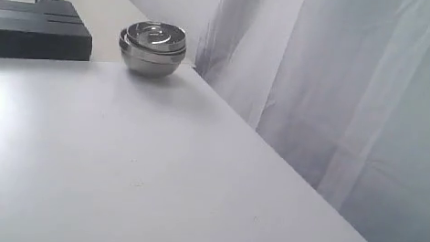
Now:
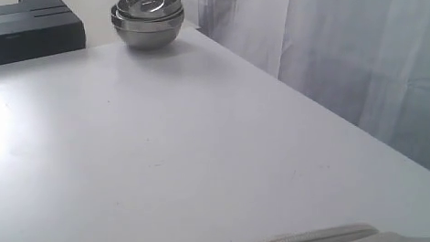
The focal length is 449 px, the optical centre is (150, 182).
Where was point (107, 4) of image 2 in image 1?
[117, 26]
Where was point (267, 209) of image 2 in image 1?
out of view
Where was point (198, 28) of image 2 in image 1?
[194, 67]
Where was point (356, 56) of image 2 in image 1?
[327, 128]
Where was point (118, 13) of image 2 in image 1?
[126, 37]
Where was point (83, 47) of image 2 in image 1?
[87, 59]
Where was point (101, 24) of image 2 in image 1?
[108, 43]
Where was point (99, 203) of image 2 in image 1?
[76, 207]
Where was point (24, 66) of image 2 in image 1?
[28, 64]
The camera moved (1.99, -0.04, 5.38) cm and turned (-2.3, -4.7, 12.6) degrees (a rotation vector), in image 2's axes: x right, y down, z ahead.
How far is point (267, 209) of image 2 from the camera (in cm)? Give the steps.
Same point in image 1: out of view, so can't triangulate
Depth ~ 52.3 cm
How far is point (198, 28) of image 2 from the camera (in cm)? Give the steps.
Same point in image 1: (194, 67)
Lens distortion: small
Corrected for the turn = (194, 67) rotated by (2.3, 4.7, -12.6) degrees = (203, 35)
Disparity in y = 35 - 28 = 7 px, too small to triangulate
Depth ~ 114.6 cm
